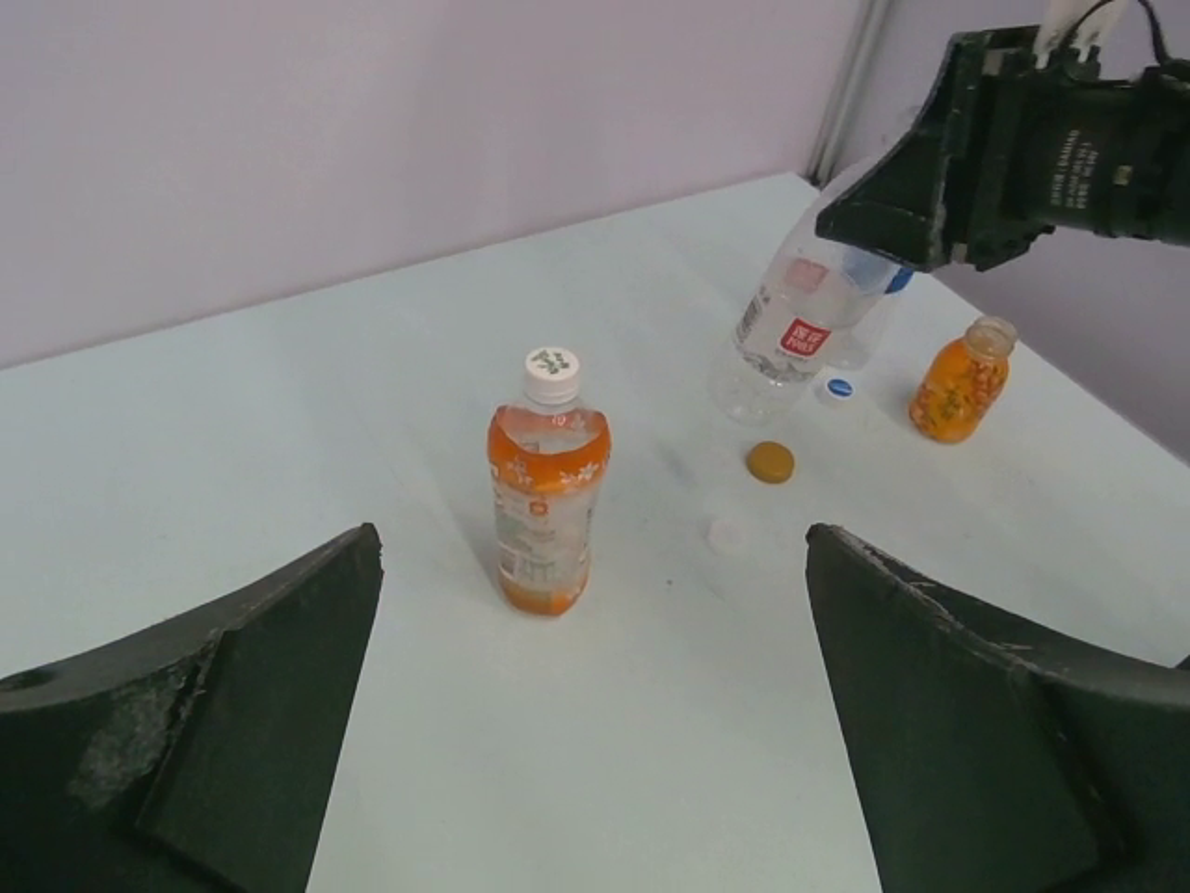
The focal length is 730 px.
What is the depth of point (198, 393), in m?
0.63
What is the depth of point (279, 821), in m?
0.10
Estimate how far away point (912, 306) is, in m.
0.82
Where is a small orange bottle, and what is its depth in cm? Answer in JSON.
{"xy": [960, 389], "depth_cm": 63.6}
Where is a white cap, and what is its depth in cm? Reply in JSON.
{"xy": [551, 367], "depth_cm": 38.0}
